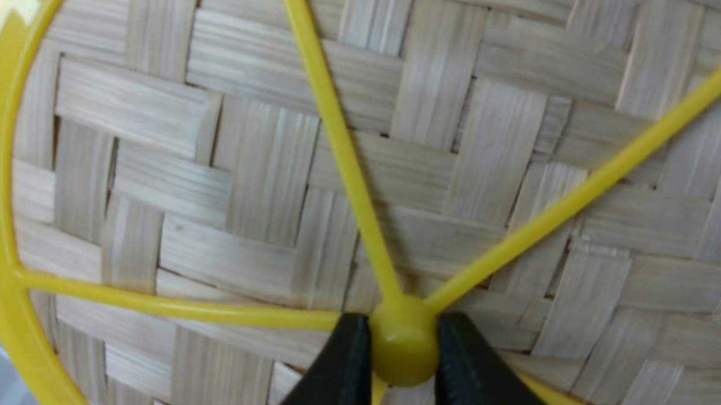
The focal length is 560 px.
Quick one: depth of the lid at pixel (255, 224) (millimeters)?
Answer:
126mm
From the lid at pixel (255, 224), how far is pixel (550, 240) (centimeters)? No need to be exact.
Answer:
7cm
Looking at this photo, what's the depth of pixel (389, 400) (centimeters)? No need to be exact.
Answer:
13cm
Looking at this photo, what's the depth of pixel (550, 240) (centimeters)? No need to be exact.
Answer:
12cm
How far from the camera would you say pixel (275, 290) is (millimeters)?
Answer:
129mm
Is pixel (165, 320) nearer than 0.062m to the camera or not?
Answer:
no
